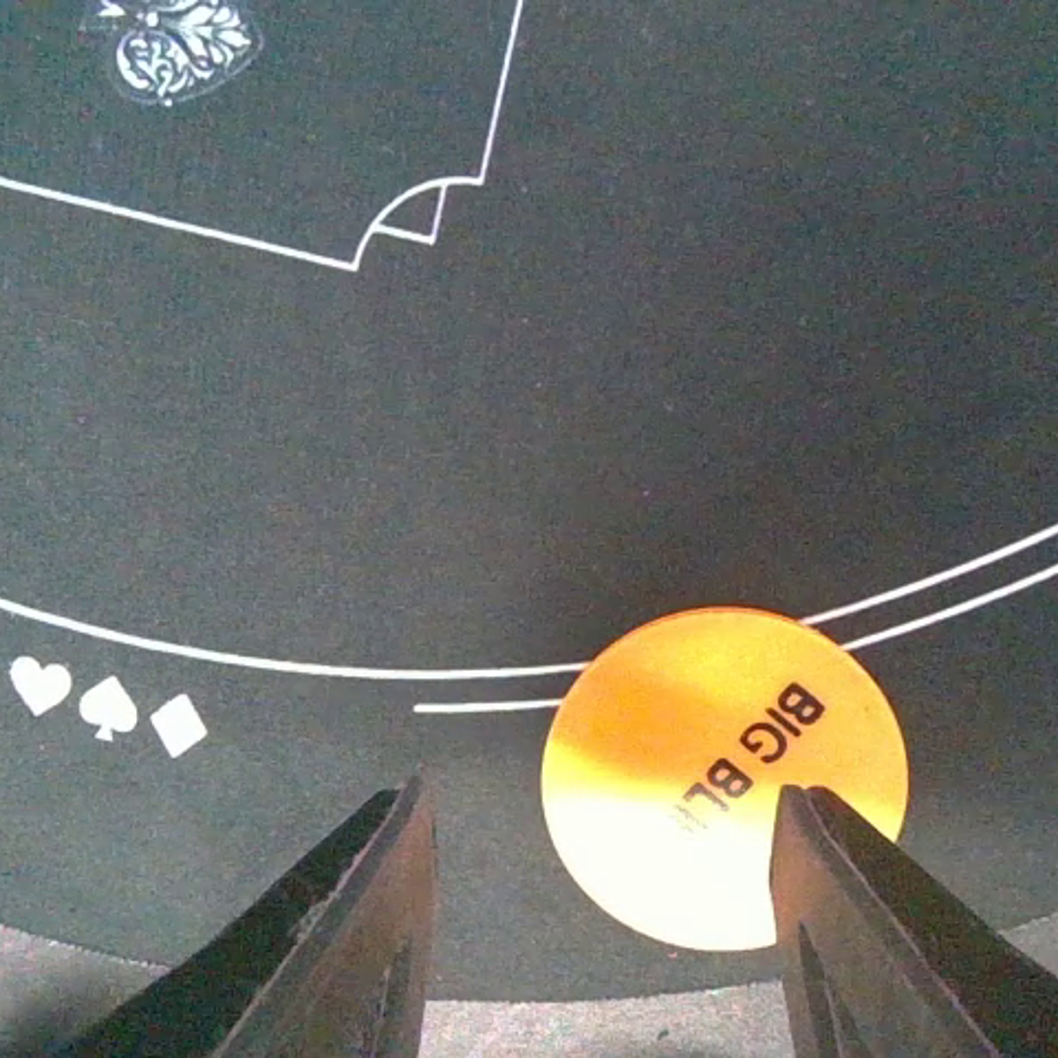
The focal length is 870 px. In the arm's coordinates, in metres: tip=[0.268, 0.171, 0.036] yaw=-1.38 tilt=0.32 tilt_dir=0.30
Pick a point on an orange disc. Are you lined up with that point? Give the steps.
Orange disc: at (724, 779)
Where the gripper would land: (608, 762)
Gap right in the image ≈ 0.015 m
Gap up in the image ≈ -0.002 m
Image right, in the arm's axes = (cos(yaw), sin(yaw)) = (cos(-1.38), sin(-1.38)) = (0.190, -0.982)
Image up, in the arm's axes = (-sin(yaw), cos(yaw)) = (0.982, 0.190)
Move = gap right × image right + gap up × image up = 0.015 × (0.190, -0.982) + (-0.002) × (0.982, 0.190) = (0.001, -0.015) m
Goal = tip + move = (0.268, 0.171) + (0.001, -0.015) = (0.269, 0.156) m
Length of the move = √(0.001² + (-0.015)²) = 0.015 m
Lined up (within 0.02 m)? 0.015 < 0.02, so yes
